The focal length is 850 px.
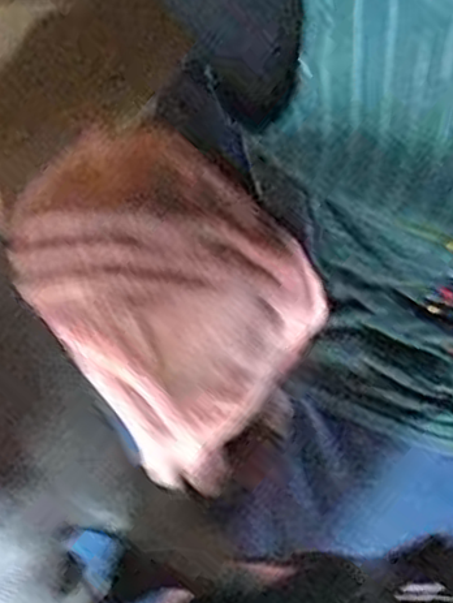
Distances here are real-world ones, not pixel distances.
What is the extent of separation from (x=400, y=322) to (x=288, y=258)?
8.1 centimetres

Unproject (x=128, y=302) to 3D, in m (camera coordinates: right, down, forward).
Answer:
(-0.055, 0.001, 0.475)

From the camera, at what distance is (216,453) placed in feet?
1.83

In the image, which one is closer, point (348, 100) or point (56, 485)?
point (56, 485)

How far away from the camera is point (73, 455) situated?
0.24m

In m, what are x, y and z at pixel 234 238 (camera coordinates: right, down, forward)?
(0.005, -0.038, 0.530)

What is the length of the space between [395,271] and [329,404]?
0.326 feet

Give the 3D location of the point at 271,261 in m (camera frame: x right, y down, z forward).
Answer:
(0.028, -0.025, 0.550)

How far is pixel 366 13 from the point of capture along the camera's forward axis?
0.28 meters

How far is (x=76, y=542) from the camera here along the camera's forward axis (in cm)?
23.2

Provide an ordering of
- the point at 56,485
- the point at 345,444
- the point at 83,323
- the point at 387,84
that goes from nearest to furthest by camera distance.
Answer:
the point at 56,485
the point at 387,84
the point at 83,323
the point at 345,444

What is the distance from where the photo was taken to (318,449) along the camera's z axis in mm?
541

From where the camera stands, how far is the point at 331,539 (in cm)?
50.4

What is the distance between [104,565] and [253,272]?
322mm

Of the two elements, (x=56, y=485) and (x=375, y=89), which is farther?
(x=375, y=89)

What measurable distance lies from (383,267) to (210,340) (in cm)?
11.2

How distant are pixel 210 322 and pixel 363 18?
25.9 cm

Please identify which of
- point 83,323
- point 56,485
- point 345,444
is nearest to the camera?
point 56,485

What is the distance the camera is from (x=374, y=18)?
282 millimetres

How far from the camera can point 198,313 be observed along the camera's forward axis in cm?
50.7

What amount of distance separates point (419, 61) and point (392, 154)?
61 millimetres

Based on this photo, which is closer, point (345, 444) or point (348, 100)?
point (348, 100)

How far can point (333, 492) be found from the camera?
51.9 cm
